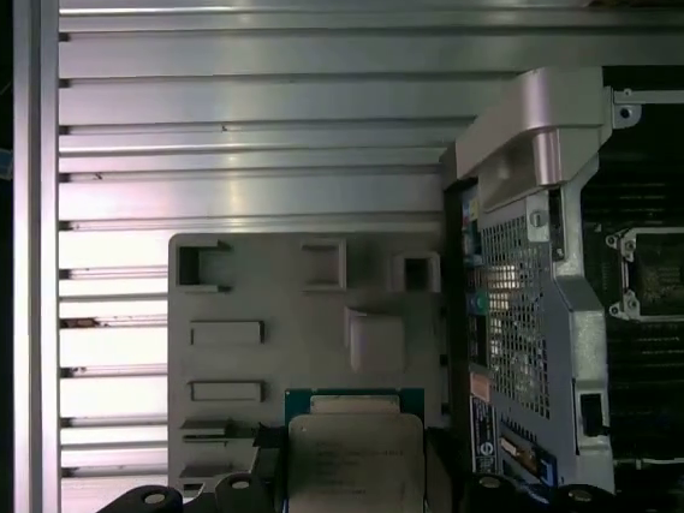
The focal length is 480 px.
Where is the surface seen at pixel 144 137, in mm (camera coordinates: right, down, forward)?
(-163, -98, 388)

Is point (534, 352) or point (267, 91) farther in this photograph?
point (267, 91)

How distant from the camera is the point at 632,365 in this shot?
0.381 metres

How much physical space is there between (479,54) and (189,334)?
1.089 ft

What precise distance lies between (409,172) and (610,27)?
22.0cm

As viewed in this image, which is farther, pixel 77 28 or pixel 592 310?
pixel 77 28

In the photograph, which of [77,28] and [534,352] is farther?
[77,28]

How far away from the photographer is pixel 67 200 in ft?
1.246

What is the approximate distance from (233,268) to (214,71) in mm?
166

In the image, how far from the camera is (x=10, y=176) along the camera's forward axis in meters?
1.148

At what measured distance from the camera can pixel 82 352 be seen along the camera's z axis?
1.226 ft

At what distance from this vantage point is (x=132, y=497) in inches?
3.98

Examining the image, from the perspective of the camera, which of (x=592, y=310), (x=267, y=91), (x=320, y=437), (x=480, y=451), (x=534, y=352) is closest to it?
(x=320, y=437)

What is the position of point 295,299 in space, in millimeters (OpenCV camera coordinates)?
(-38, 35, 380)

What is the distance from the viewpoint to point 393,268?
36.5 cm

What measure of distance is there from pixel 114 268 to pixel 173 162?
0.325 feet

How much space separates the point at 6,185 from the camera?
1.147 m

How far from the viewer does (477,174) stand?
13.03 inches

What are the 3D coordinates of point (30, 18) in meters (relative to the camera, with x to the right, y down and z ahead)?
(-0.258, -0.197, 0.385)

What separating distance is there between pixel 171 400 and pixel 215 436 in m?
0.048

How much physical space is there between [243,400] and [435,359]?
0.510ft

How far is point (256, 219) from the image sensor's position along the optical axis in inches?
15.35

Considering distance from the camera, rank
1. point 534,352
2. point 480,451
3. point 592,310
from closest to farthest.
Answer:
point 592,310
point 534,352
point 480,451
